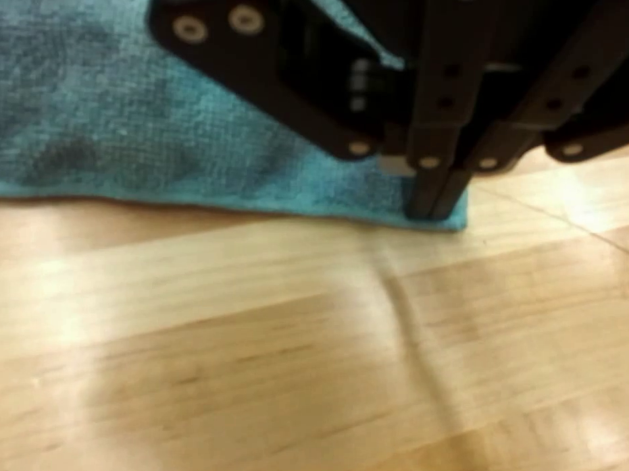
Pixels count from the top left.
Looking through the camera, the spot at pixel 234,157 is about 150 mm away.
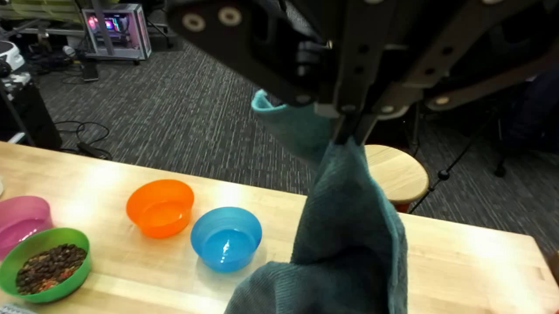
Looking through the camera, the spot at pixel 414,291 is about 552 mm away.
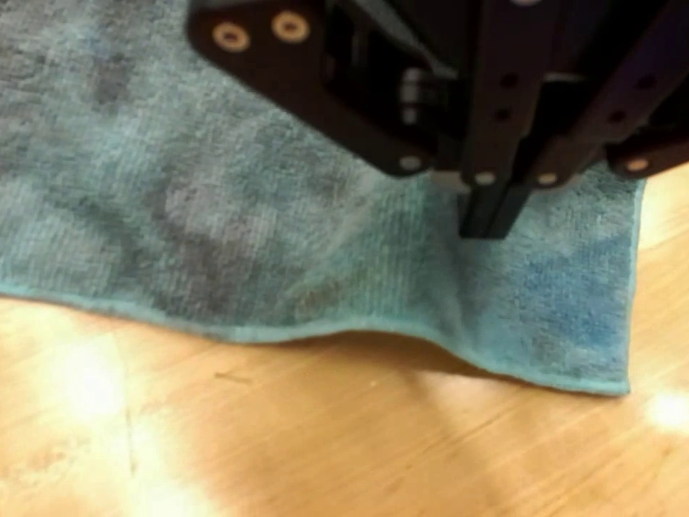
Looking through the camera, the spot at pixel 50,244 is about 169 mm away.
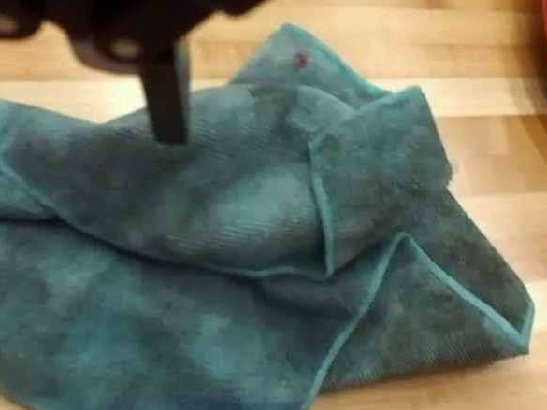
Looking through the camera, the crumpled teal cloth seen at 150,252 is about 227 mm away.
